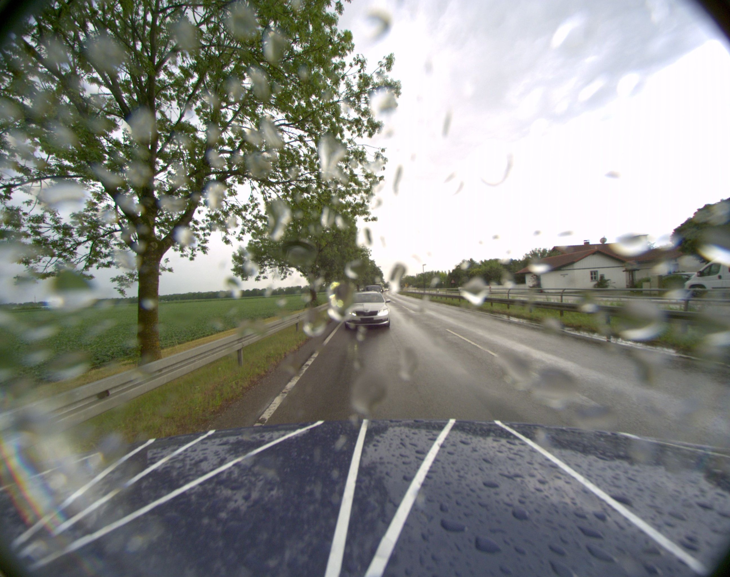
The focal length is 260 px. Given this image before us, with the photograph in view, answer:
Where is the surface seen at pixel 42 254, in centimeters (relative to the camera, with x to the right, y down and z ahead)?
(-885, -101, 701)

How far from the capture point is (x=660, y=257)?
30844mm

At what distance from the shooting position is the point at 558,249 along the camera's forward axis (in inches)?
1692

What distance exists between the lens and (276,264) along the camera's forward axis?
24152 millimetres

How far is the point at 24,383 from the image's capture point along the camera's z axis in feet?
29.6

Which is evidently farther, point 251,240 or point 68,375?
point 251,240

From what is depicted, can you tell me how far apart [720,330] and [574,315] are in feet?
12.5

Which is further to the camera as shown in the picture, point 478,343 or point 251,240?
point 251,240

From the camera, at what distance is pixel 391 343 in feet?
25.2

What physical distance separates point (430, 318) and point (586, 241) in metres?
45.7

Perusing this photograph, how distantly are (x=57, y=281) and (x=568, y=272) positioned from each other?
39.2m

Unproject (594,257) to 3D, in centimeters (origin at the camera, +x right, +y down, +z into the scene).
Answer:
(2573, -375, 2887)

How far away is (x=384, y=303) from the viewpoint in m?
11.2

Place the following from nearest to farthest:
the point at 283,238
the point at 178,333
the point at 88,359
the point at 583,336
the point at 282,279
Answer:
the point at 583,336
the point at 88,359
the point at 178,333
the point at 283,238
the point at 282,279

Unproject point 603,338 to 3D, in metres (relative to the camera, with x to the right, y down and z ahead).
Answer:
(6.83, 1.35, 7.38)

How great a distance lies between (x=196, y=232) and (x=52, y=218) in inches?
183

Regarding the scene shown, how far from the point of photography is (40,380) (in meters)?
9.12

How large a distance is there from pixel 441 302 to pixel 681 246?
57.8 feet

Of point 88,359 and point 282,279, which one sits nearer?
point 88,359

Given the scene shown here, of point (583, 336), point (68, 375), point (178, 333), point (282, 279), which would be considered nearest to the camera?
point (583, 336)

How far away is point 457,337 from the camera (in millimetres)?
8224

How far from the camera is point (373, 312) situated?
32.0 feet

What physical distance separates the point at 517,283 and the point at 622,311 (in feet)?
128
